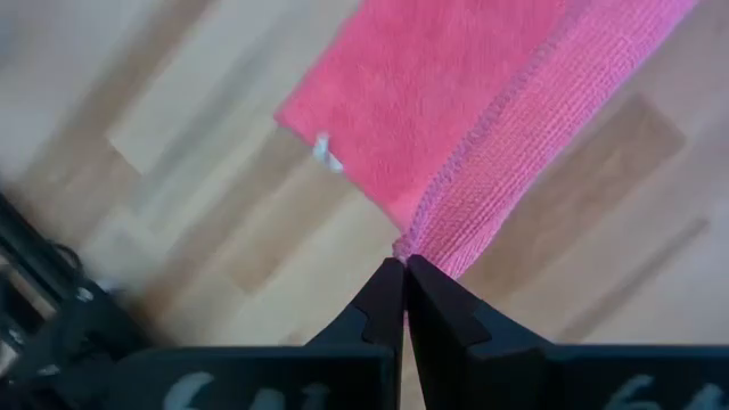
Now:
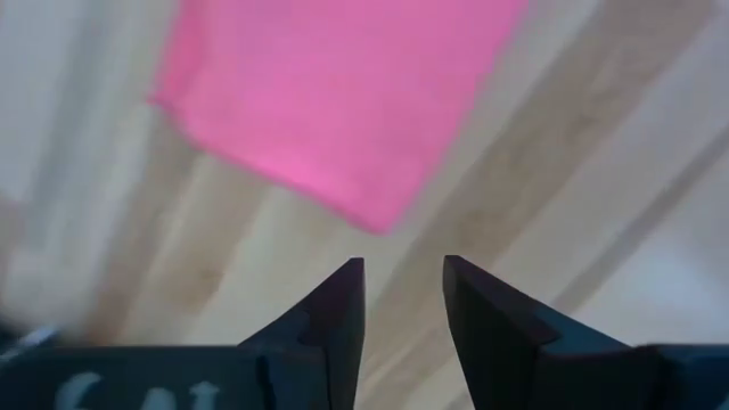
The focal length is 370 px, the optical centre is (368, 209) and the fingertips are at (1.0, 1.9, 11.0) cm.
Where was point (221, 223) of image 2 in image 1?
[298, 221]
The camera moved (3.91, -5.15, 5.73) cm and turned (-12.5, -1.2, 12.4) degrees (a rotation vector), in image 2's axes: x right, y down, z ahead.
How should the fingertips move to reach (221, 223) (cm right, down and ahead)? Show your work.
Same point in image 1: (298, 221)
Lens distortion: small
Corrected for the turn = (298, 221) rotated by (12.5, 1.2, -12.4) degrees = (301, 154)
Disparity in x = 301 - 221 = 80 px
Pixels from centre = 301 - 368 = -67 px
Depth = (focal length * move right - pixels from centre * move ahead) / disparity = (370 * 3.91 - (-67) * 5.73) / 80 = (1446.7 - (-383.91)) / 80 = 1830.61 / 80 = 22.9 cm
Right of the camera = (x - centre x) * depth / focal length = (221 - 368) * 22.9 / 370 = -9.1 cm
Down from the camera = (y - centre y) * depth / focal length = (223 - 209) * 22.9 / 370 = 0.9 cm
Offset = (right, down, depth) - fingertips = (-9.1, 0.9, 22.9) - (1.0, 1.9, 11.0) = (-10.1, -1.0, 11.9) cm
Between the fingers? no
